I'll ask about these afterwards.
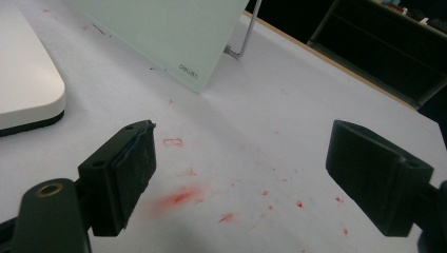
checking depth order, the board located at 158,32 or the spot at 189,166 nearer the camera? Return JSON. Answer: {"estimate": "spot at 189,166"}
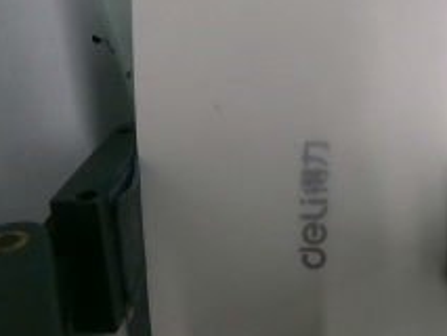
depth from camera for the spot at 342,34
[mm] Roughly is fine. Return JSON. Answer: {"estimate_mm": 76}
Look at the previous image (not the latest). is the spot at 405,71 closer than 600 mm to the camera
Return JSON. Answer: {"estimate": false}
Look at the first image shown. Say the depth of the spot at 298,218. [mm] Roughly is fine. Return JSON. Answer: {"estimate_mm": 160}
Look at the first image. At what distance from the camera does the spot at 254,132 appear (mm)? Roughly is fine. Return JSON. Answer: {"estimate_mm": 210}
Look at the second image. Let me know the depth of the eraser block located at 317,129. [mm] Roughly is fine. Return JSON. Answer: {"estimate_mm": 80}
